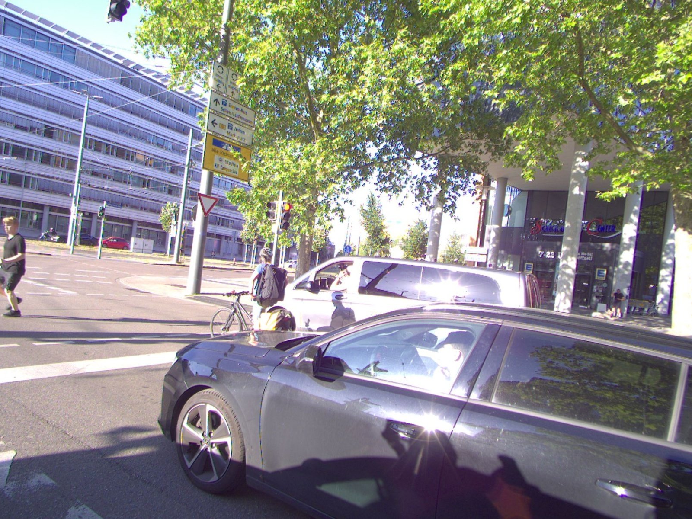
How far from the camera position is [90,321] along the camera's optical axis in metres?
7.89

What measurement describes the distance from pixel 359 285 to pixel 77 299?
7608 mm

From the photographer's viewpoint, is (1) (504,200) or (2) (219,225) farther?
(2) (219,225)

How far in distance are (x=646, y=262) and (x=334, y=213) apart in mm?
29450

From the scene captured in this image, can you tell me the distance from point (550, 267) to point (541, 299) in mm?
35259

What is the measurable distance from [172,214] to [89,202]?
18.5 meters

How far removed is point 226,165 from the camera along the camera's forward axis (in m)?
15.0

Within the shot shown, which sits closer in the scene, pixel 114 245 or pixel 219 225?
pixel 114 245

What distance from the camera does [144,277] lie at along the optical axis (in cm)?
1951

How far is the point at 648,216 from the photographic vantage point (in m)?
38.0

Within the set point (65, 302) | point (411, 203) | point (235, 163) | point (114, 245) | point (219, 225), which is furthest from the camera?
point (219, 225)

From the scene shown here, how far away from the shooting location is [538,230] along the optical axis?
1503 inches

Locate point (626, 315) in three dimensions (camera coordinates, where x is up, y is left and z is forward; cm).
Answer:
(-342, -1788, 2776)

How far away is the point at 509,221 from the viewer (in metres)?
40.7

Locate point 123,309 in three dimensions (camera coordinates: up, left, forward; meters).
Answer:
(-1.14, 5.23, 9.84)

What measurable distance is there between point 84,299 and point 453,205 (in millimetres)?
15541

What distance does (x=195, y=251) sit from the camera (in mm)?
73890

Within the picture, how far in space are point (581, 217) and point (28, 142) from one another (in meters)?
59.6

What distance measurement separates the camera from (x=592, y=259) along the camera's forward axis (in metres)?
31.8

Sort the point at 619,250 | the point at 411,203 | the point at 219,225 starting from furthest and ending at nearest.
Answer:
1. the point at 219,225
2. the point at 619,250
3. the point at 411,203

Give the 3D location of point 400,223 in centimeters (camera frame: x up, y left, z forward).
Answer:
(396, -625, 4960)

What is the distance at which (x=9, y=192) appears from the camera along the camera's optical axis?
164 ft
